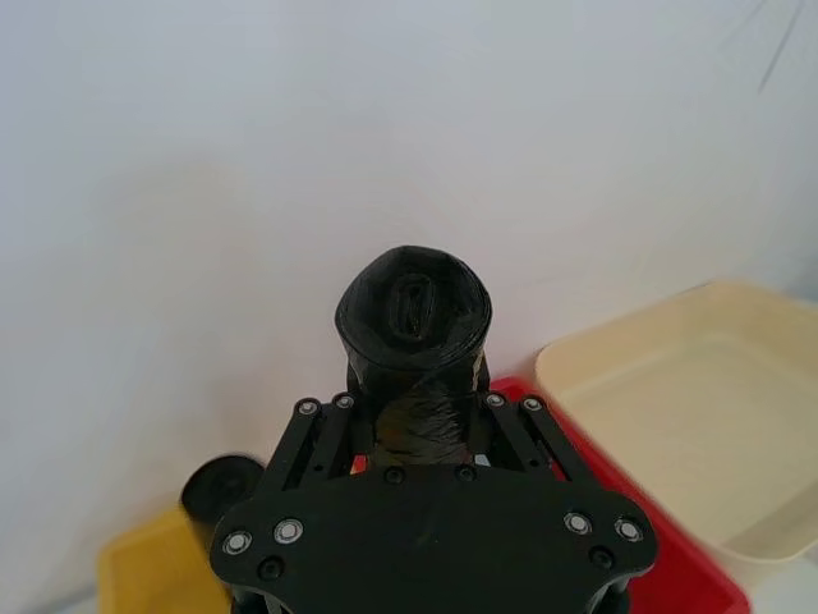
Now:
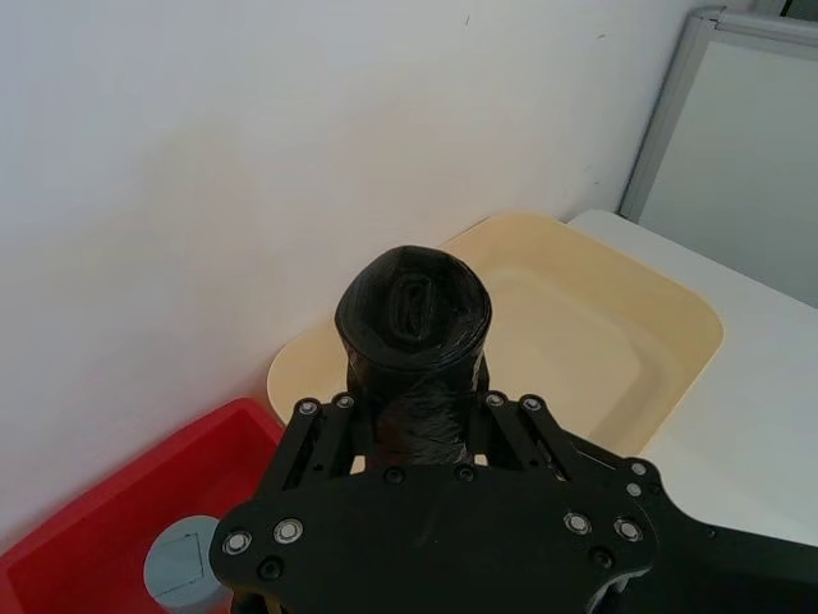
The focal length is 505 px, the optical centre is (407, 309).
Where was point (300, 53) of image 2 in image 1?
[669, 92]
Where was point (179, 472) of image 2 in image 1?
hidden
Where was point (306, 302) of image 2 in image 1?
[601, 292]
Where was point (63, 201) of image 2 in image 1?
[516, 167]
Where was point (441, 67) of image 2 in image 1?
[753, 118]
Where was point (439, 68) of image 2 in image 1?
[751, 119]
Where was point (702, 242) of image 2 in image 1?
out of view
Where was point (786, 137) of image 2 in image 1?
out of view
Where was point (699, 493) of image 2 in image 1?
out of view
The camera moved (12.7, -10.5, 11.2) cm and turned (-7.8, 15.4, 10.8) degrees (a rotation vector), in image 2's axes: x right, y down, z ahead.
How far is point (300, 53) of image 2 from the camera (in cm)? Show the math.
Match in image 1: (669, 92)
Lens distortion: small
Corrected for the turn = (669, 92) rotated by (7.8, -15.4, -10.8) degrees = (478, -5)
Shift in x = 478 - 300 = 178 px
Pixels from centre = 478 - 407 = 71 px
Depth = (focal length · move right - pixels from centre · move ahead) / shift = (505 · 12.7 - 71 · 11.2) / 178 = (6413.5 - 795.2) / 178 = 5618.3 / 178 = 31.6 cm
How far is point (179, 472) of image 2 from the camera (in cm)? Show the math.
Match in image 1: hidden, so can't triangulate
Estimated depth ≈ 37.1 cm
